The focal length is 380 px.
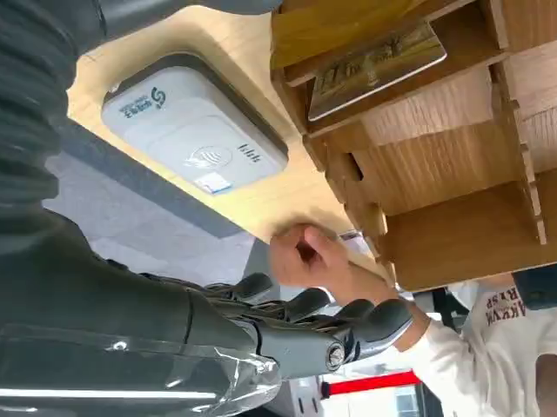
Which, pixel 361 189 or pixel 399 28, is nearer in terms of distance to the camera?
pixel 399 28

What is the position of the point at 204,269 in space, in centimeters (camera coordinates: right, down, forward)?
(-55.2, 46.8, 292.3)

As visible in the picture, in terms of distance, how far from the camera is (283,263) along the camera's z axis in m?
0.464

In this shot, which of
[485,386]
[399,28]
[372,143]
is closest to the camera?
[399,28]

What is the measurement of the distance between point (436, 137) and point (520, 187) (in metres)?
0.065

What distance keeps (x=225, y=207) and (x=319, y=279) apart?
0.151 meters

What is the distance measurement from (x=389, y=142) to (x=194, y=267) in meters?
2.777

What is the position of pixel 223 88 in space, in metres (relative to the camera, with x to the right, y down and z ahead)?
(-0.036, -0.081, 0.257)

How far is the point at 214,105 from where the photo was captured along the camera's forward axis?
25.2 cm

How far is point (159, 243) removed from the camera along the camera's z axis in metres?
2.500

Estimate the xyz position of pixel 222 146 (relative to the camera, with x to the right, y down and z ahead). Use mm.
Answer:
(-41, -46, 286)

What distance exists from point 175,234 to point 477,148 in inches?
90.67

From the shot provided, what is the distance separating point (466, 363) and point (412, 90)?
75.5 centimetres

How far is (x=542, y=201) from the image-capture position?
228mm

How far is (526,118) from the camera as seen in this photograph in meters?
0.202

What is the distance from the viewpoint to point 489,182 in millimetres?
247

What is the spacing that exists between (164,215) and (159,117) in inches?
78.72

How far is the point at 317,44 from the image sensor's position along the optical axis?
0.590 ft

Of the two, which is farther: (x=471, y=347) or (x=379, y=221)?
(x=471, y=347)

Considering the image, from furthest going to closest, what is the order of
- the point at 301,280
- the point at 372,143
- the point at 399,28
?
the point at 301,280 → the point at 372,143 → the point at 399,28

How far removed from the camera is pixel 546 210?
0.225m

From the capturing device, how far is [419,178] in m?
0.257

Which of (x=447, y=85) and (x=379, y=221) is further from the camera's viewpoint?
(x=379, y=221)
